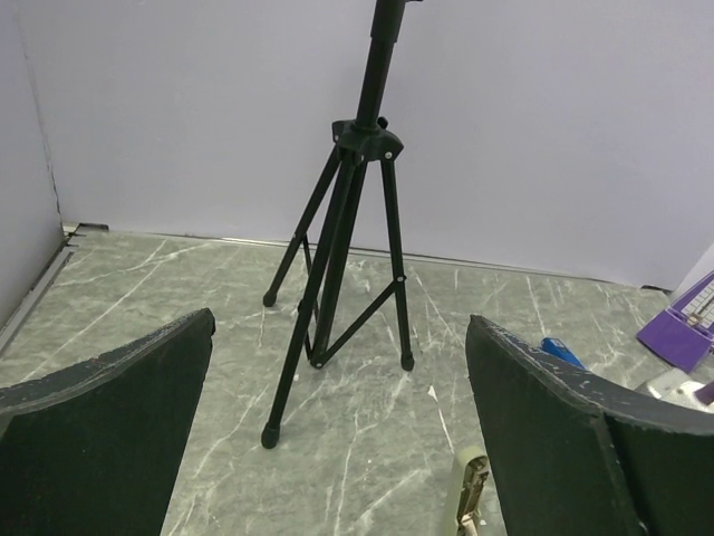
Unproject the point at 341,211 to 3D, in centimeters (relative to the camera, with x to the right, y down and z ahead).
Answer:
(-1.2, -5.3, 39.5)

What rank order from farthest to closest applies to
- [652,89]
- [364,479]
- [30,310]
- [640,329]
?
[640,329], [652,89], [30,310], [364,479]

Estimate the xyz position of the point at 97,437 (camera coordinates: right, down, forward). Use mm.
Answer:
(-50, 32, 83)

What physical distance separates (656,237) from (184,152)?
88.2cm

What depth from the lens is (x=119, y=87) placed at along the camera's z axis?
1.955 ft

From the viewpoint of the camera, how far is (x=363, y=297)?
0.69m

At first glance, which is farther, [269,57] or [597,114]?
[597,114]

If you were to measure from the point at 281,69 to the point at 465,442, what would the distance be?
0.54 metres

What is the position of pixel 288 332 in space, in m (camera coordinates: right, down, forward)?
(-0.092, 0.084, 0.600)

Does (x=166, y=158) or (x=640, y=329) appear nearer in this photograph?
(x=166, y=158)

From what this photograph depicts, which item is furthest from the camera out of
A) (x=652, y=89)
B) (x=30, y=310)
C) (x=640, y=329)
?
(x=640, y=329)

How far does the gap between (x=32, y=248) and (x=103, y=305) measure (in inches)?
6.09

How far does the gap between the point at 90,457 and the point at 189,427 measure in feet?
0.16

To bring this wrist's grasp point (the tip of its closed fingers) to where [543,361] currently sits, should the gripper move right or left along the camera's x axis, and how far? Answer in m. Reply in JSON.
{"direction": "right", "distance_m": 0.049}

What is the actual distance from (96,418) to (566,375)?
0.310 ft

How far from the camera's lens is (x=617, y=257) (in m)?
0.88

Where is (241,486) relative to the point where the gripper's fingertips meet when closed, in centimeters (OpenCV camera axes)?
(-10.5, 19.1, 27.2)

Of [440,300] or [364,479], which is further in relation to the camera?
[440,300]

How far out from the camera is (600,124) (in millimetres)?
702

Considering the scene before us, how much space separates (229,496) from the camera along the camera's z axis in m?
0.41

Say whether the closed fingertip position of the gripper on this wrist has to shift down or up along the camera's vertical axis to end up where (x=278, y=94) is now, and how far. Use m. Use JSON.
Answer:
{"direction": "up", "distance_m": 0.271}

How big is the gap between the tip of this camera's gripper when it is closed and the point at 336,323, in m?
0.49

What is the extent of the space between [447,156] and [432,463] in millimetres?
467

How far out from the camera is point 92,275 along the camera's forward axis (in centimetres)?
60.9

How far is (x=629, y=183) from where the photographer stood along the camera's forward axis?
2.544 ft

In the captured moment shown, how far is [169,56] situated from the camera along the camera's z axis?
578 millimetres

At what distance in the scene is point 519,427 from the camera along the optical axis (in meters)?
0.10
